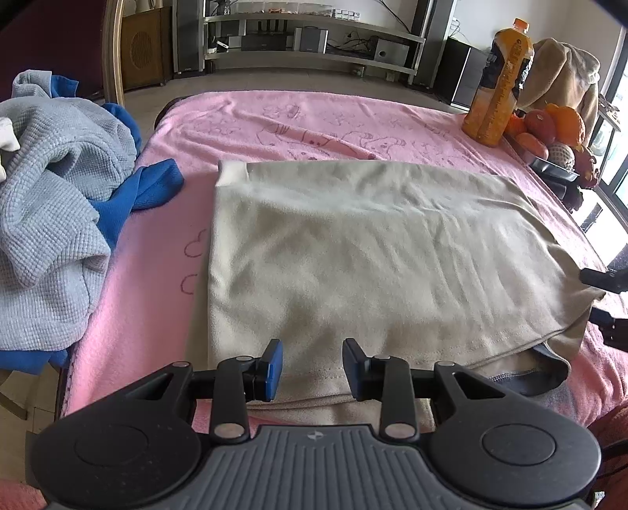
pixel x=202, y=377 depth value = 9 cm
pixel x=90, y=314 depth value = 17 cm
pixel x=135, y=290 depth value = 19 cm
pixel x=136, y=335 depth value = 17 cm
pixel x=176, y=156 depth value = 31 cm
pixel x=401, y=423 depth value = 6 cm
